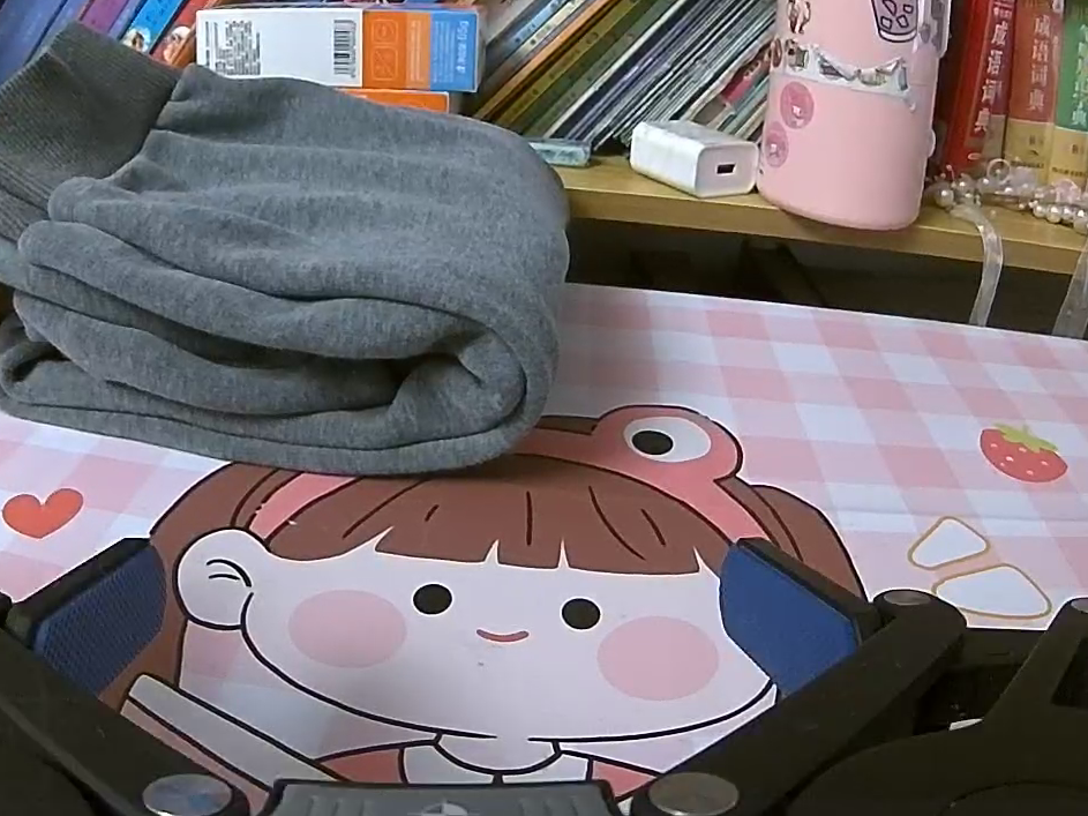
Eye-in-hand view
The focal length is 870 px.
If a gripper carried one of them right in front of its camera, which would leave less of the scene visible, the white charger or the pink canister?
a. the pink canister
b. the white charger
a
If an object sitting exactly at the photo's centre swapped places with the pink canister, which way would the pink canister move, left or right?
a. right
b. left
b
Set down on a tray, which would leave more free space on it, the white charger or the pink canister?
a. the pink canister
b. the white charger
b
